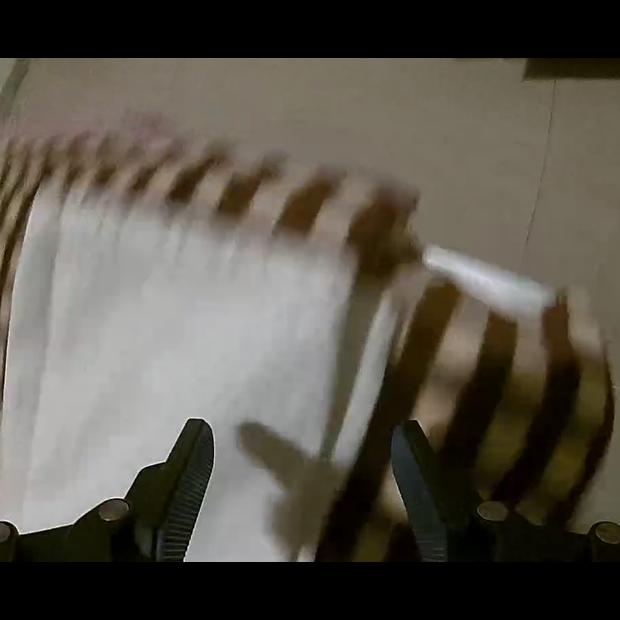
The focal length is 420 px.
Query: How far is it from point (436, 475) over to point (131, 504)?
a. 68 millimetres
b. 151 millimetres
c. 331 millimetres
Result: a
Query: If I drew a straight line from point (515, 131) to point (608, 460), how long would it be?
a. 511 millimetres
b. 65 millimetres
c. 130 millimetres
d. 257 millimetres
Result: a
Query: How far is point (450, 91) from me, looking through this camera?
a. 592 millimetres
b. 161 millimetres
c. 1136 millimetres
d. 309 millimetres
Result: a
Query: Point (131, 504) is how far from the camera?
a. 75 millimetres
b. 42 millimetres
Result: a
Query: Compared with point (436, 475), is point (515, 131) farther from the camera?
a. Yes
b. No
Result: a
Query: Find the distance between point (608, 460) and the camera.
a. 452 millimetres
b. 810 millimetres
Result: a
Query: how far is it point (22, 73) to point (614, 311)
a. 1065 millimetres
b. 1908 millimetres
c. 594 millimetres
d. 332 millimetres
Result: b
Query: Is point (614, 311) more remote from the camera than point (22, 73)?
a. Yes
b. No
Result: b
